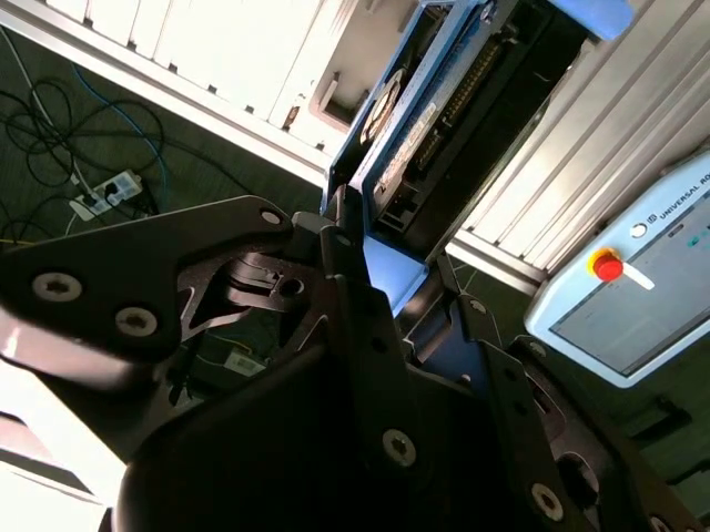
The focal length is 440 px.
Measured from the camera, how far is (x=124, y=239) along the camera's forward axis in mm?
81

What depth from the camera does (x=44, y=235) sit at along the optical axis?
142.2 centimetres

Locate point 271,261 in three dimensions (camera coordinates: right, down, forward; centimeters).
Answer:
(-2.0, -0.1, 10.7)

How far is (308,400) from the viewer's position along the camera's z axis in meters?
0.075

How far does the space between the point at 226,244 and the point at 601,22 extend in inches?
4.16

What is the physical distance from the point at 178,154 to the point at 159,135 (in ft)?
0.236

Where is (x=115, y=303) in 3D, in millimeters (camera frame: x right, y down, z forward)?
(-38, 6, 69)

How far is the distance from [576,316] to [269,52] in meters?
0.467

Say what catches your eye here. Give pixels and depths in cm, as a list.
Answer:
- disk (435, 115): 13.1 cm

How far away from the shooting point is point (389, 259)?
0.466 ft

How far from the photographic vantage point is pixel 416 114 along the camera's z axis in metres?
0.143

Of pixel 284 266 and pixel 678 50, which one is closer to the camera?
pixel 284 266

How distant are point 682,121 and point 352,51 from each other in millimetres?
355

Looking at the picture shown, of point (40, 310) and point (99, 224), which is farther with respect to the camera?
point (99, 224)

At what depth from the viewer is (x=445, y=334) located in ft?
0.401

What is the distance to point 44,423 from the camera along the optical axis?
6.6cm

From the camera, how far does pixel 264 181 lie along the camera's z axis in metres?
1.360

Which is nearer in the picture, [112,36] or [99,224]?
[112,36]
